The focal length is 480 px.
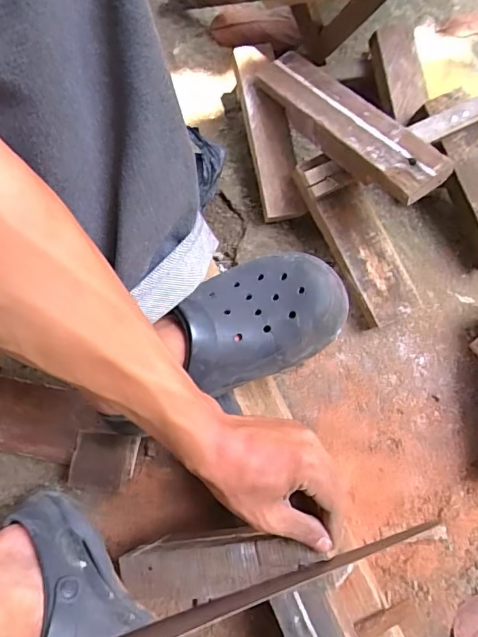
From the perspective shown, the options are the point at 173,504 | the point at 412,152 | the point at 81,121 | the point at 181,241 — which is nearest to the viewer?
the point at 81,121

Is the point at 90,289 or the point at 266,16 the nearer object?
the point at 90,289

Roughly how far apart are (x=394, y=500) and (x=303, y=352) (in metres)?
0.24

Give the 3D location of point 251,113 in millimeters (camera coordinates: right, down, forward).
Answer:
(17, -265, 627)

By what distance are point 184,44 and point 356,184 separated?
38.5 cm

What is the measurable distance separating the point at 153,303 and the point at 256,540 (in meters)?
0.22

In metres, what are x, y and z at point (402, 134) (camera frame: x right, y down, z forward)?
(0.173, -0.195, 0.514)

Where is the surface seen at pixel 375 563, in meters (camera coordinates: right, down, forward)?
(0.157, 0.282, 0.557)

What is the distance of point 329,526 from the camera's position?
1.183ft

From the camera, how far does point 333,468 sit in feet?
1.22

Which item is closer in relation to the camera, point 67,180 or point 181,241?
point 67,180

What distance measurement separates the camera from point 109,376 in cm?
27.9

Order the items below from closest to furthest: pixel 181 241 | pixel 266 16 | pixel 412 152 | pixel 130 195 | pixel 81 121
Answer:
pixel 81 121 < pixel 130 195 < pixel 181 241 < pixel 412 152 < pixel 266 16

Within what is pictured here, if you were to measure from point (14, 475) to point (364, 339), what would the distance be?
1.485 feet

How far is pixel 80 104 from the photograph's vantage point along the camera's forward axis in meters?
0.26

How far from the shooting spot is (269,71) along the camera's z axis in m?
0.60

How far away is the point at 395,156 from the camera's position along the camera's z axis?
0.50 meters

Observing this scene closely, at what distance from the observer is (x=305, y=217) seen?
639 millimetres

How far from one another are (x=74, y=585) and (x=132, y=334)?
0.28 metres

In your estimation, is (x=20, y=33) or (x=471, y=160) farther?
(x=471, y=160)

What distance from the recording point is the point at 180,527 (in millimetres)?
552

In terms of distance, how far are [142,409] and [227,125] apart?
0.53m

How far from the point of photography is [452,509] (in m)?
0.56
